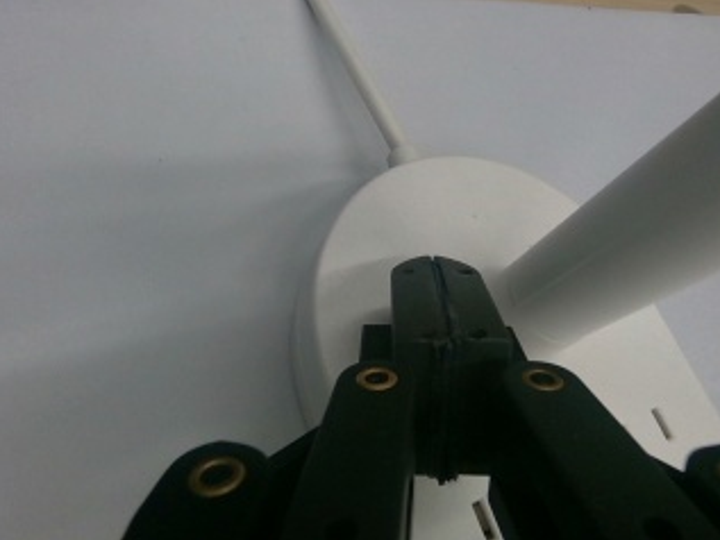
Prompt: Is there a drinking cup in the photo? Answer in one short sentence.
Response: No, there is no cup in view.

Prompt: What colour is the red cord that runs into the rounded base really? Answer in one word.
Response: White

Prompt: Distance of the point at (x=405, y=409) from the lens? Tell me briefly.
Response: It's roughly 2.5 inches from the lens.

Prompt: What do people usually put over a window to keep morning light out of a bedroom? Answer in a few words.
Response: Curtains or blinds

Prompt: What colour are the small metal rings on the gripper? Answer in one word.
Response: Gold

